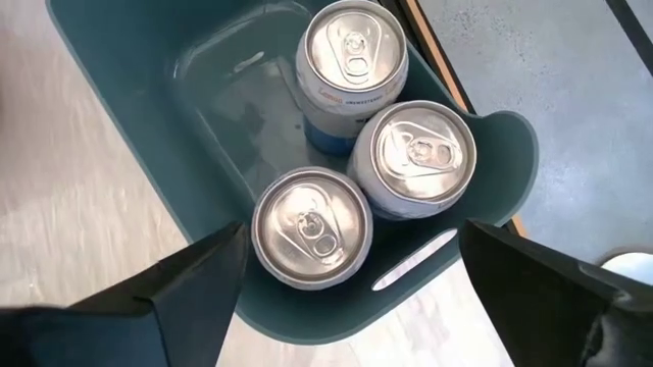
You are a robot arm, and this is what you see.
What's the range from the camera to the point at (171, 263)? The depth is 7.4 centimeters.
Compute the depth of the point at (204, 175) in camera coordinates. 26.7 centimeters, roughly.
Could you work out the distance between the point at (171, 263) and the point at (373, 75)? 14.7 centimeters or so.
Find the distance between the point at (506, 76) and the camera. It's about 126.0 centimeters away.
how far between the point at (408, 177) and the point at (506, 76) About 133.0 centimeters.
